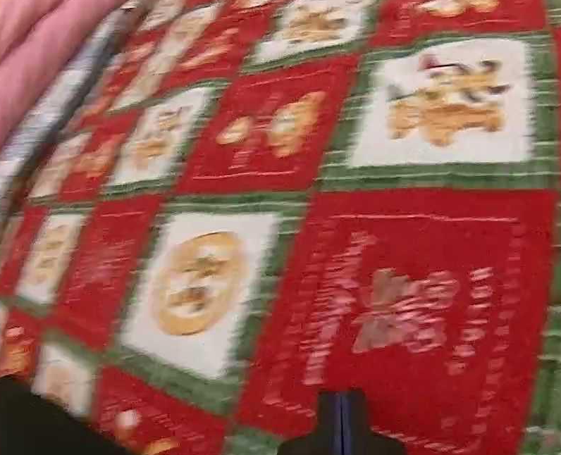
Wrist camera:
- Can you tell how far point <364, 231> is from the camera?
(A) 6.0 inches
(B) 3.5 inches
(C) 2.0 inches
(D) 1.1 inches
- A
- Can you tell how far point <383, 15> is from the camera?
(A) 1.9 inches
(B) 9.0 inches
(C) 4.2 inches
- B
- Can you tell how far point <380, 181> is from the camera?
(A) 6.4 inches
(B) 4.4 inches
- A
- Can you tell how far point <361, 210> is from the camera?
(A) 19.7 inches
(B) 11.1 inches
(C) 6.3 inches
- C
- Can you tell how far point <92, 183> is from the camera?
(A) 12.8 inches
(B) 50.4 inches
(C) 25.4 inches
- A
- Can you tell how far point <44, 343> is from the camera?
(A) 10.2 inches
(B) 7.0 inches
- A
